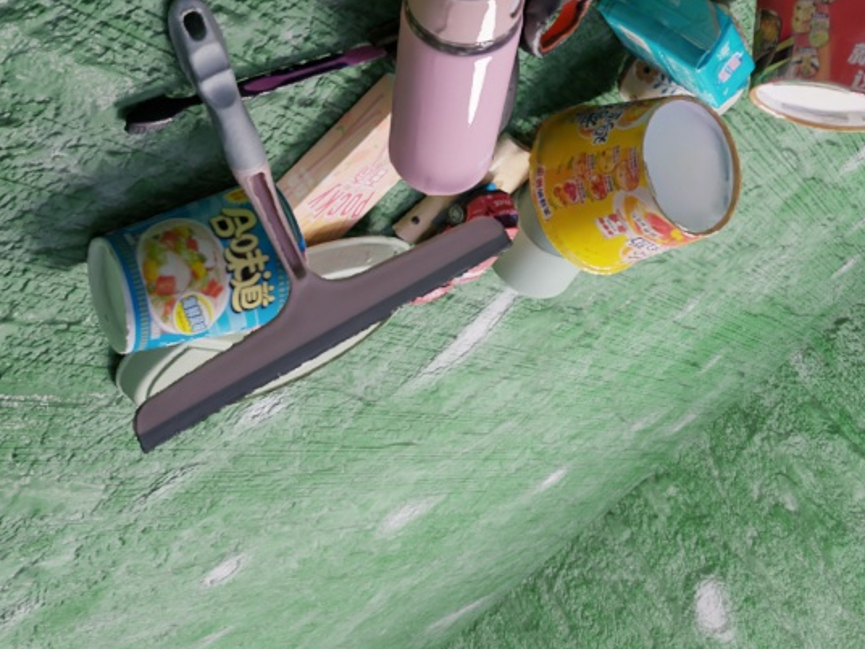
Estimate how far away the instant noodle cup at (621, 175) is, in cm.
113.1
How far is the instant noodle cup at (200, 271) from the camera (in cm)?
88.6
